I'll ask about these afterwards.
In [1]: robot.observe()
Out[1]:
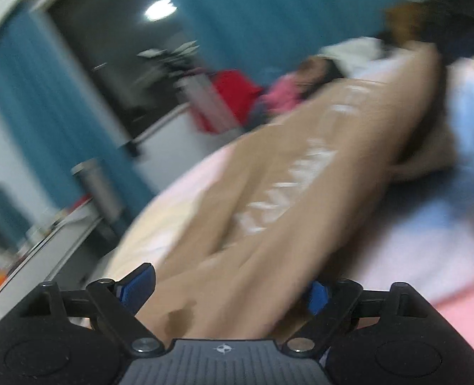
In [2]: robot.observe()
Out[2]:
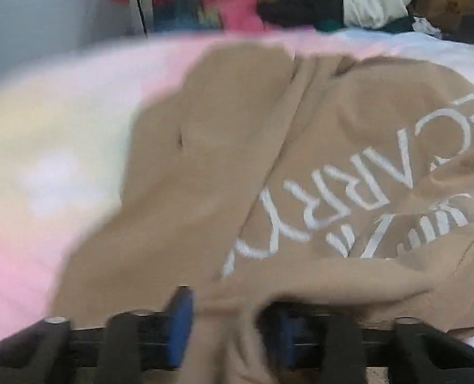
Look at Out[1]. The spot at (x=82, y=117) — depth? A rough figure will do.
1.4 meters
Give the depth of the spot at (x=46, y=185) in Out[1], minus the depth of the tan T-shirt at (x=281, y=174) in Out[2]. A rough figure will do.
1.3 meters
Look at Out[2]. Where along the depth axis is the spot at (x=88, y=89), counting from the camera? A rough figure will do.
0.4 meters
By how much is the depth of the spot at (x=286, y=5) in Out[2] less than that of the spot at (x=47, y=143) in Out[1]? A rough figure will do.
0.4 meters
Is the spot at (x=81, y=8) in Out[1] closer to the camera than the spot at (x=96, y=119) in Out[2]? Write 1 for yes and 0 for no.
0
